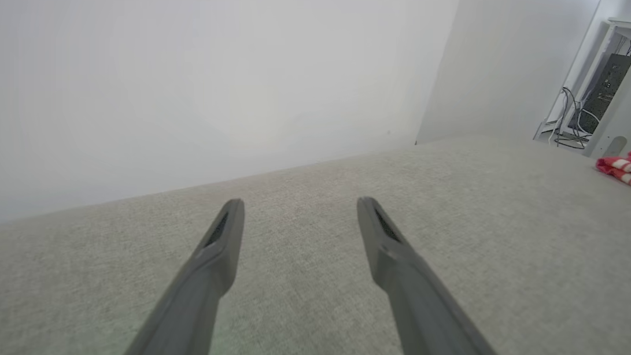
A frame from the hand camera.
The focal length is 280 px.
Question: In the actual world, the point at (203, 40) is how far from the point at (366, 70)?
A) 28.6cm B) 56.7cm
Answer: A) 28.6cm

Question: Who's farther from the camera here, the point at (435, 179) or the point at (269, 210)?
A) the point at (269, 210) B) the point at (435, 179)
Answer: B) the point at (435, 179)

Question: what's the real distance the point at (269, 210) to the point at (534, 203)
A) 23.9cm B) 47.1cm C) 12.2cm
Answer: A) 23.9cm

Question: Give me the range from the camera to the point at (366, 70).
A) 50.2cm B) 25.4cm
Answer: A) 50.2cm

